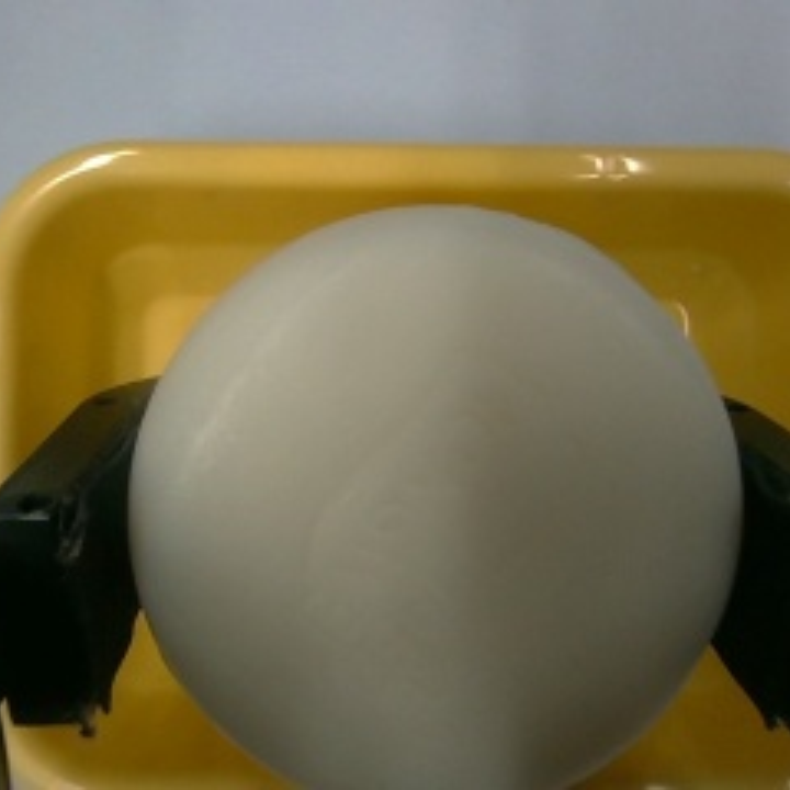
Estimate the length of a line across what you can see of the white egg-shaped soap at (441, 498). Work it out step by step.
True span: about 5.6 cm
Endpoints: (133, 498), (738, 498)
Span in the image = 738 - 133 = 605 px
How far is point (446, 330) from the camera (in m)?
0.06
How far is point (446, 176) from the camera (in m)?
0.10
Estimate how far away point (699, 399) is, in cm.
6.4
